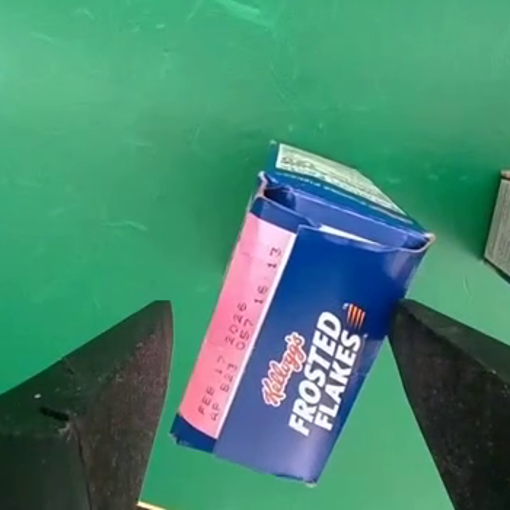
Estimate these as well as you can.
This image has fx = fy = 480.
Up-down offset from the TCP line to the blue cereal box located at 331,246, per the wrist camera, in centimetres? up by 2.1 cm
